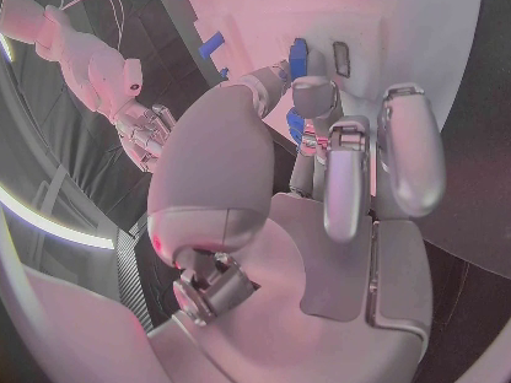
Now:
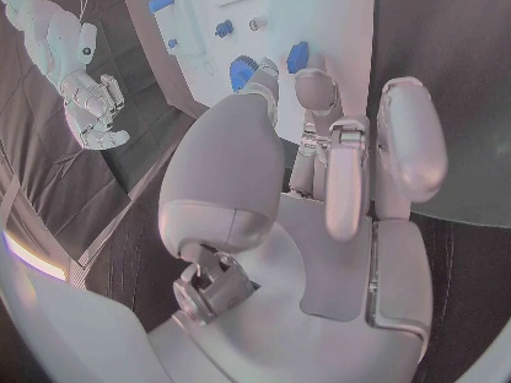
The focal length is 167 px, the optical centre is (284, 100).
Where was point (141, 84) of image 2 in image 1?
[186, 72]
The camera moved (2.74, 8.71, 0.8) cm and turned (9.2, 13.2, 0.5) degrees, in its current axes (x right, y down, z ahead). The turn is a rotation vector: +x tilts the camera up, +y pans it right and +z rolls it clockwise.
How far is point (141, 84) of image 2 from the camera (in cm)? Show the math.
Match in image 1: (186, 72)
Lens distortion: too large to triangulate
Depth by eye ≈ 84.0 cm
